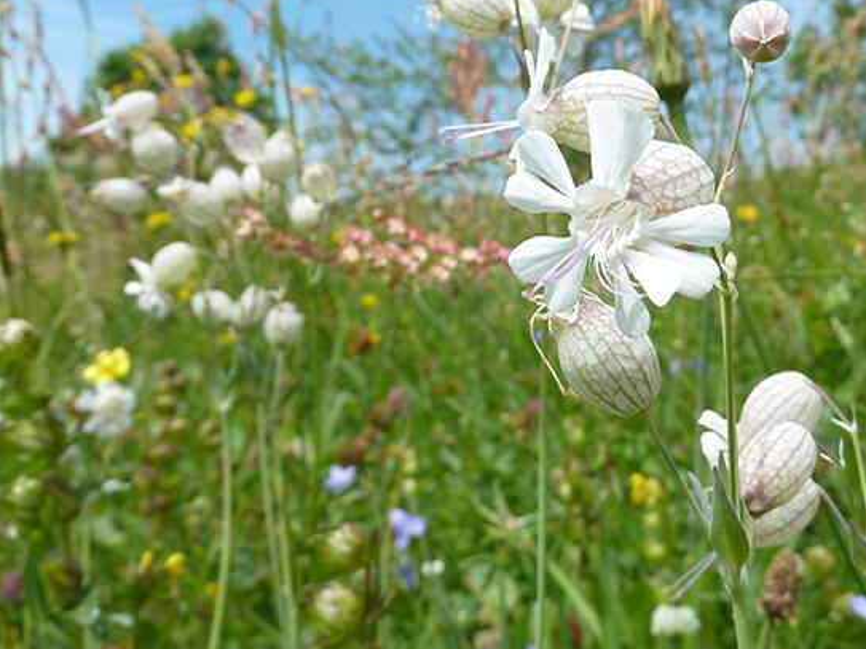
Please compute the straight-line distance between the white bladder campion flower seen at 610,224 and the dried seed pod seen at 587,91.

15 millimeters

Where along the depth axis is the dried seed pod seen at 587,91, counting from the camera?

141 millimeters

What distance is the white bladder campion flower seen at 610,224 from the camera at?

139 millimeters

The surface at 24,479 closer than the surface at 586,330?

nope

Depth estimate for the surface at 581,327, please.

138 millimeters

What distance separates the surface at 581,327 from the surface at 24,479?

168 millimeters

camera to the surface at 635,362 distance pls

137 millimeters

